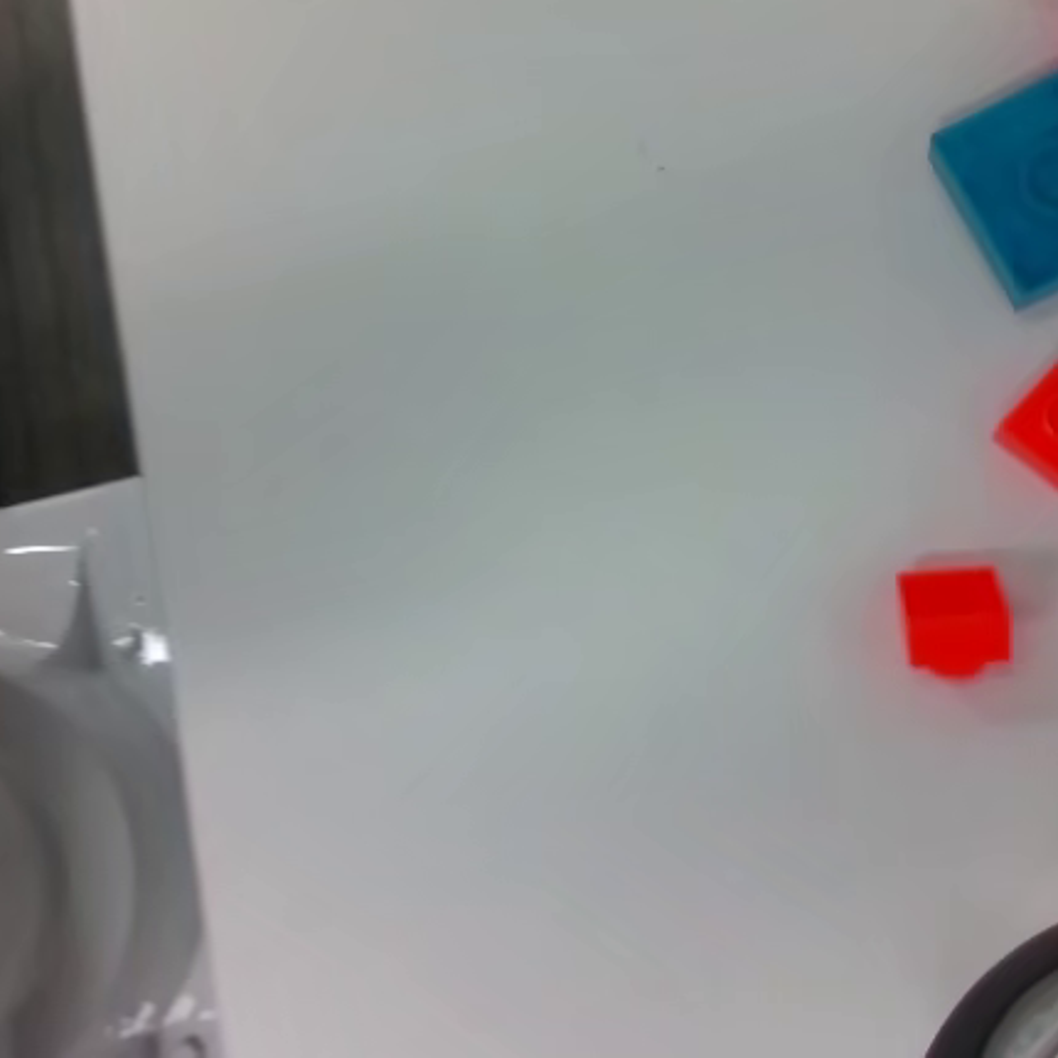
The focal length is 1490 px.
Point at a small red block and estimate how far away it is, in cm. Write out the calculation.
Pixel: (955, 618)
Edge pixels: (952, 567), (961, 677)
Apparent size = √((961 - 952)² + (677 - 567)²) = 110 px
Physical size ≈ 1.8 cm
Distance = focal length × physical size / apparent size = 1490 × 1.8 / 110 = 24.4 cm
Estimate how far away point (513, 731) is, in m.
0.252
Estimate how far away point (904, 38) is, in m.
0.257
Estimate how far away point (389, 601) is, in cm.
25.9
